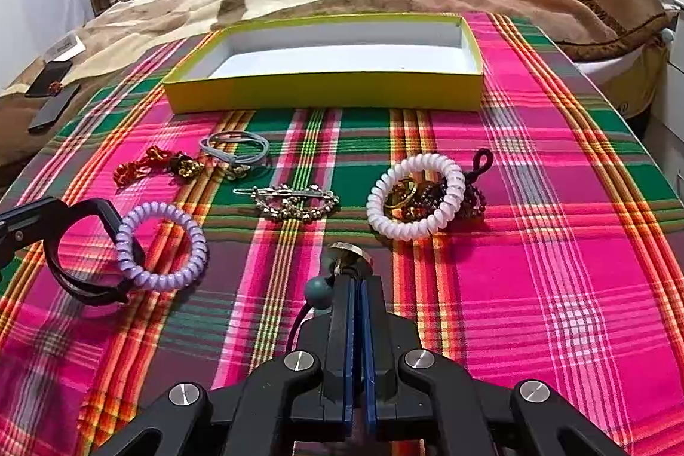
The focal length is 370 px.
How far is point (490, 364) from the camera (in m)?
0.136
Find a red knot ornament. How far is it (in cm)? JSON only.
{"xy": [141, 167], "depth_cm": 25.2}
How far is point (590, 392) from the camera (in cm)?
11.6
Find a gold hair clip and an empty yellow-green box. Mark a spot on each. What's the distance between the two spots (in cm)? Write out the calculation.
Gold hair clip: at (290, 202), depth: about 21.6 cm
Empty yellow-green box: at (323, 92), depth: about 28.3 cm
Difference across the image: about 8.7 cm
Depth difference = 28.3 - 21.6 = 6.7 cm
Total distance = sqrt(difference across the image^2 + depth difference^2) = sqrt(8.7^2 + 6.7^2) = 11.0 cm
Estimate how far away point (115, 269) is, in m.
0.187
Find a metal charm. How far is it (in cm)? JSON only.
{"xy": [347, 256], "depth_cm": 13.6}
